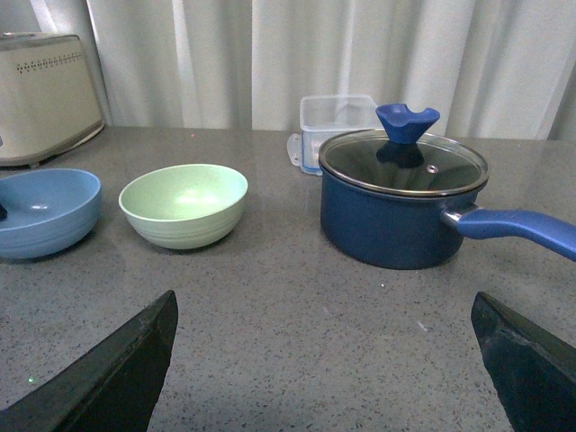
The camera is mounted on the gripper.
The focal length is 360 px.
Input: How far should the end effector advance along its axis to be level with the dark navy pot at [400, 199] (cm)?
Output: 19.2
Input: gripper has to go right for the dark navy pot?
Output: Yes.
Input: What distance along the pointing axis separates the jaws from the blue bowl at [45, 211] (cm)?
Output: 29.4
Input: Could you tell me how far to the left or right the blue bowl at [45, 211] is from the fingers (cm)? Positive means right.
Output: -29.8
Input: how far in front of the tool tip is the green bowl at [184, 204], along the approach
Give it in cm.
Output: 30.3
